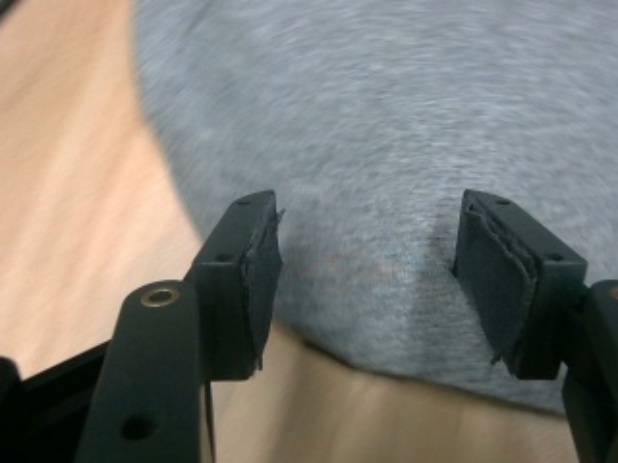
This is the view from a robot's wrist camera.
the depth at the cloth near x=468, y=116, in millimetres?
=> 113
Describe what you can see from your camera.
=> My two black gripper fingers are open, reaching in from the left and right of the view. Between and beyond them is a grey piece of fabric with a curved edge, lying on a light wood-look surface. There is also a small dark object cut off at the top left corner.
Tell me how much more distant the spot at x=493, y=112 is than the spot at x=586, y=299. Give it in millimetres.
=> 47
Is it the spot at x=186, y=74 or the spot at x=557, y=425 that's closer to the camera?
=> spot at x=557, y=425
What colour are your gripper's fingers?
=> Black
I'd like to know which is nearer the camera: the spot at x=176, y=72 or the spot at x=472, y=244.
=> spot at x=472, y=244
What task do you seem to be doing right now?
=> I seem to be handling a piece of fabric, perhaps about to grasp or move it.
